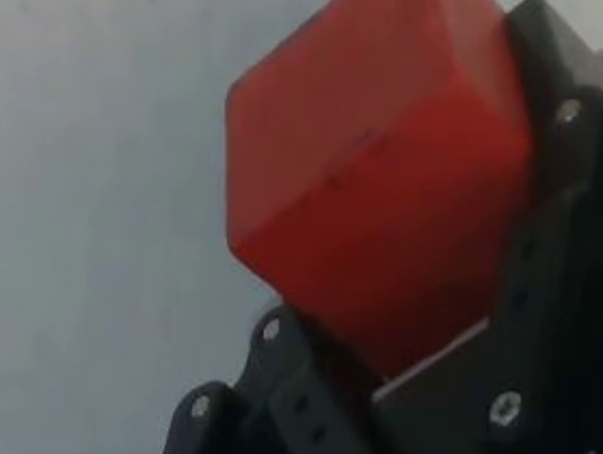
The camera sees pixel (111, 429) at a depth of 45.5 centimeters.
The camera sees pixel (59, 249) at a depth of 41.0 centimeters.
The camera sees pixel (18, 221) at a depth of 40.3 centimeters.
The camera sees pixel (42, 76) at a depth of 37.5 centimeters.
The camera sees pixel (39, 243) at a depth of 40.8 centimeters.
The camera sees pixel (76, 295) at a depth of 42.0 centimeters.
